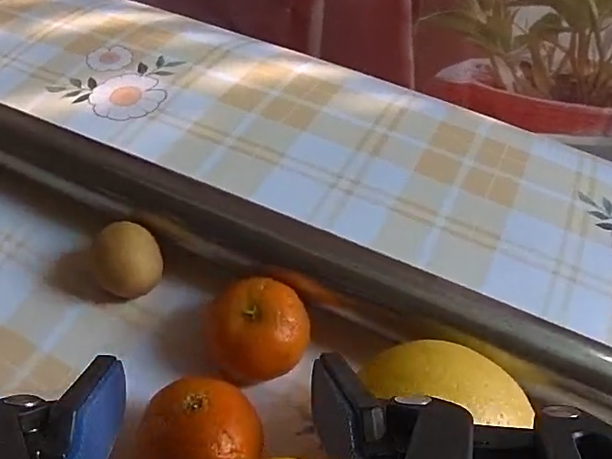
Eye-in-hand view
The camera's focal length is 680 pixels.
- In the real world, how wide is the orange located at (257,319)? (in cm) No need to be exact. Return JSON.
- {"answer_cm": 3}
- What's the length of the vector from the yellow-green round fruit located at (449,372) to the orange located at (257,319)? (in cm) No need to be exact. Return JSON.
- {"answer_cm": 7}
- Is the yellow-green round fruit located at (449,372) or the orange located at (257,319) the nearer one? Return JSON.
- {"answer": "yellow-green round fruit"}
